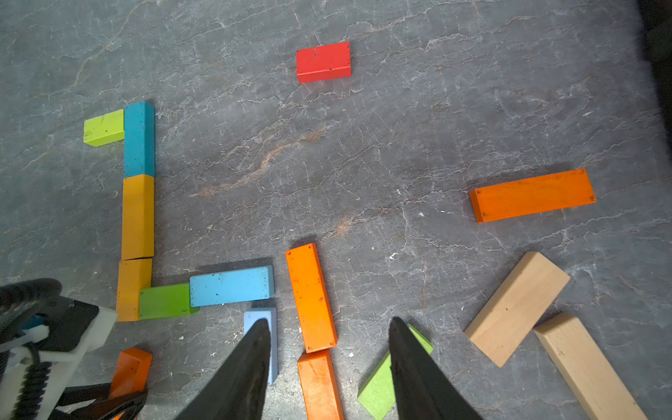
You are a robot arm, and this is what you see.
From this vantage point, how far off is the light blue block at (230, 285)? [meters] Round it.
Maybe 0.24 meters.

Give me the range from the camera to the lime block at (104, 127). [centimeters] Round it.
Estimated at 30 centimeters.

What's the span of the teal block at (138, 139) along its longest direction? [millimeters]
Approximately 88 millimeters.

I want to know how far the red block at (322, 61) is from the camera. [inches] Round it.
It's roughly 10 inches from the lens.

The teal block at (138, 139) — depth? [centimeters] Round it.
The camera is 29 centimeters from the teal block at (138, 139).

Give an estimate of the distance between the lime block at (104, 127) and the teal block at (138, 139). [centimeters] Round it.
Roughly 6 centimeters in a straight line.

